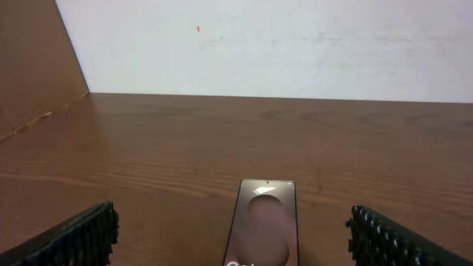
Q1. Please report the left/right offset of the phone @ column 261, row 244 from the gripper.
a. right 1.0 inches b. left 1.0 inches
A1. a.

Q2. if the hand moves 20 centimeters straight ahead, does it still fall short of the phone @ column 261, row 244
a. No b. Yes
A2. a.

